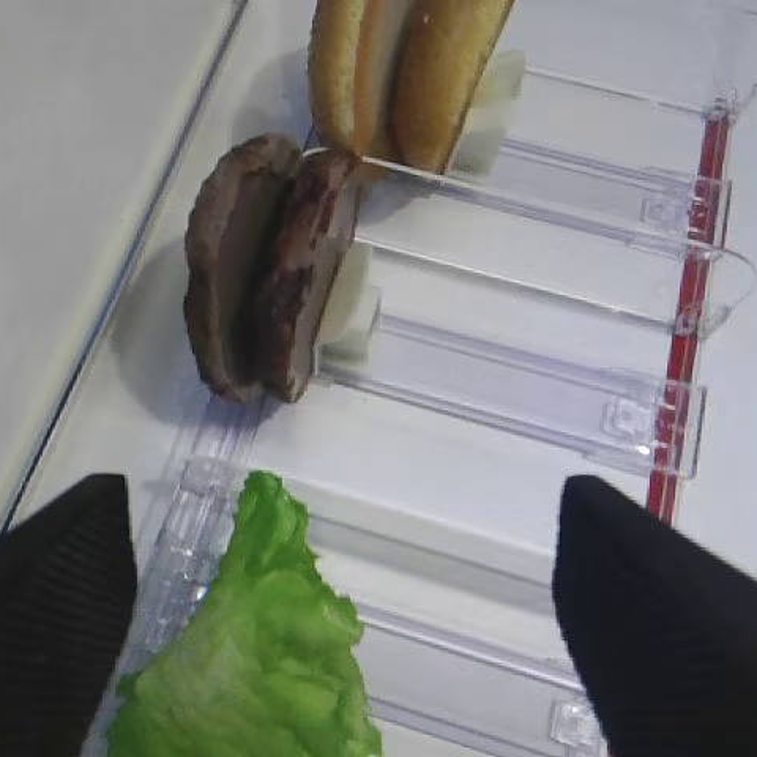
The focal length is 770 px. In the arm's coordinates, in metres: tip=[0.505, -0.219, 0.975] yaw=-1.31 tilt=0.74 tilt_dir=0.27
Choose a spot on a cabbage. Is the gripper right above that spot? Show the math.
Cabbage: at (256, 653)
Spot straight below the gripper: (348, 588)
Gap right in the picture ~ -0.024 m
Gap up in the picture ~ -0.021 m
Picture right, in the arm's axes = (cos(yaw), sin(yaw)) = (cos(-1.31), sin(-1.31)) = (0.258, -0.966)
Picture up, in the arm's axes = (-sin(yaw), cos(yaw)) = (0.966, 0.258)
Move = gap right * picture right + gap up * picture up = -0.024 * (0.258, -0.966) + (-0.021) * (0.966, 0.258) = (-0.026, 0.018) m
Goal = tip + move = (0.505, -0.219) + (-0.026, 0.018) = (0.479, -0.201) m
Distance to move = sqrt((-0.026)**2 + 0.018**2) = 0.032 m
Lined up (within 0.02 m)? 0.032 >= 0.02, so no
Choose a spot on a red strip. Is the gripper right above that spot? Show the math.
Red strip: at (686, 316)
Spot straight below the gripper: (348, 588)
Gap right in the picture ~ 0.141 m
Gap up in the picture ~ 0.109 m
Picture right, in the arm's axes = (cos(yaw), sin(yaw)) = (cos(-1.31), sin(-1.31)) = (0.258, -0.966)
Picture up, in the arm's axes = (-sin(yaw), cos(yaw)) = (0.966, 0.258)
Move = gap right * picture right + gap up * picture up = 0.141 * (0.258, -0.966) + 0.109 * (0.966, 0.258) = (0.142, -0.108) m
Goal = tip + move = (0.505, -0.219) + (0.142, -0.108) = (0.647, -0.327) m
Distance to move = sqrt(0.142**2 + (-0.108)**2) = 0.178 m
Lined up (within 0.02 m)? 0.178 >= 0.02, so no
